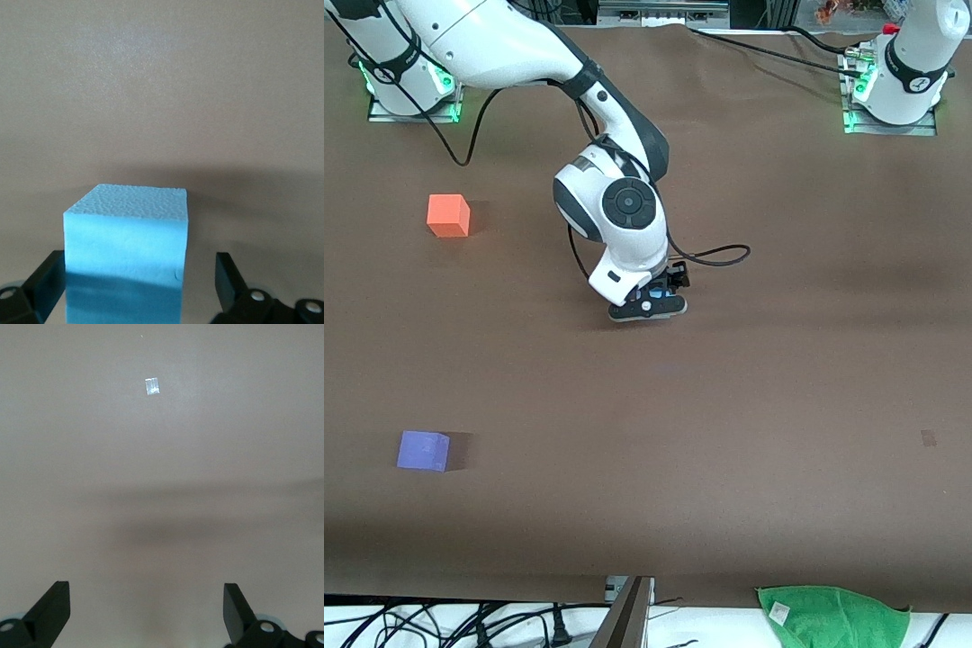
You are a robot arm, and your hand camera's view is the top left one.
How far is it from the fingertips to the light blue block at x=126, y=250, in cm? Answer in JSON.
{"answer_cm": 4.6}

